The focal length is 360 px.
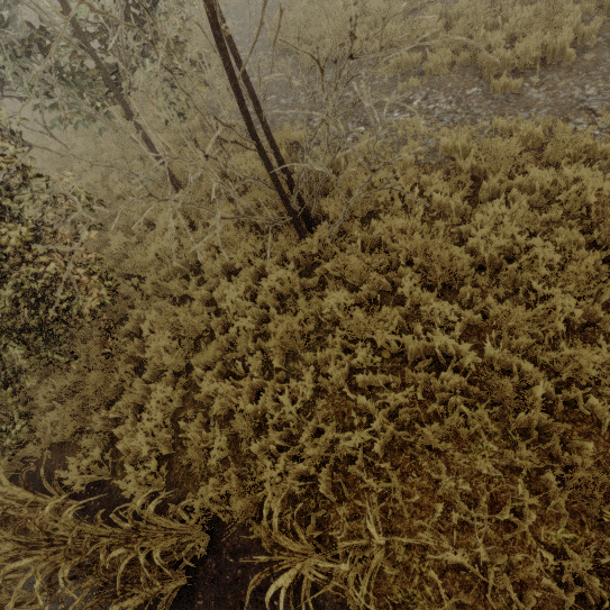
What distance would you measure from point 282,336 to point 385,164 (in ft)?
8.67

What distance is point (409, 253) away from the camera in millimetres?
5481

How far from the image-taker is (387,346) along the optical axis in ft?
15.6

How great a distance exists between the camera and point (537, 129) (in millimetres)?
5930

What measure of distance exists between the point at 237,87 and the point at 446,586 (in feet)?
18.6

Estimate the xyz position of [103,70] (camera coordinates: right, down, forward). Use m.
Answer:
(-3.42, -3.97, 5.99)

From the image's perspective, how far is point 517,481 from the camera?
3.83 m

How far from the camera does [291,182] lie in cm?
593

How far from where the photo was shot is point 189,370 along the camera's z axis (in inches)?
225

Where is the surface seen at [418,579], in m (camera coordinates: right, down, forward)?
(1.12, 2.74, 3.59)

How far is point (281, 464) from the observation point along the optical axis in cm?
413

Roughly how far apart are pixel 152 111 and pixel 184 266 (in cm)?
691

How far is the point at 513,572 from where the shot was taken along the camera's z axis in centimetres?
345

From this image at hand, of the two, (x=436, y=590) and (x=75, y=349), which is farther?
(x=75, y=349)

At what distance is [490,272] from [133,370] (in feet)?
19.2

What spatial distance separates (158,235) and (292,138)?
3490 mm

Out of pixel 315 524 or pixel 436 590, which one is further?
pixel 315 524

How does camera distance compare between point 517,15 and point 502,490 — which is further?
point 517,15

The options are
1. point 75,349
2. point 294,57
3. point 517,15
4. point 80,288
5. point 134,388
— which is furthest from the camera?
point 294,57

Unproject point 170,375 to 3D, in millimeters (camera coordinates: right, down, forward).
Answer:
(-2139, 1120, 5537)

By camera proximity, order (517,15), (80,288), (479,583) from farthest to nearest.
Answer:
(517,15)
(80,288)
(479,583)

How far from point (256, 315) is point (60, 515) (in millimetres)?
3890

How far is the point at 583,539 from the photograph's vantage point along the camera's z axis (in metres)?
3.46
